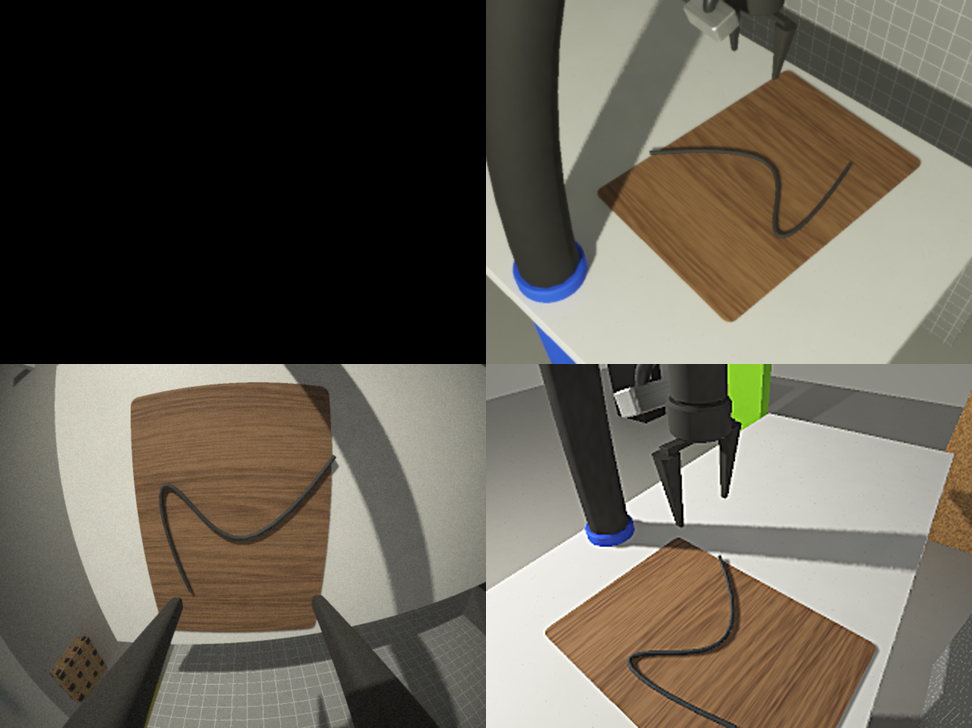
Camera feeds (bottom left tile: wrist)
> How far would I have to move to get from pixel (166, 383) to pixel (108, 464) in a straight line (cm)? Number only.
14.5
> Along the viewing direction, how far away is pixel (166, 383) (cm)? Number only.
23.3
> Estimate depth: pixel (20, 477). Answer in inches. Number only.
42.2
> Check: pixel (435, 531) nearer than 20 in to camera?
Yes
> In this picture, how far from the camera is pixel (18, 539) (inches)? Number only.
49.5
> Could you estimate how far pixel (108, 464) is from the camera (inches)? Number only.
10.7
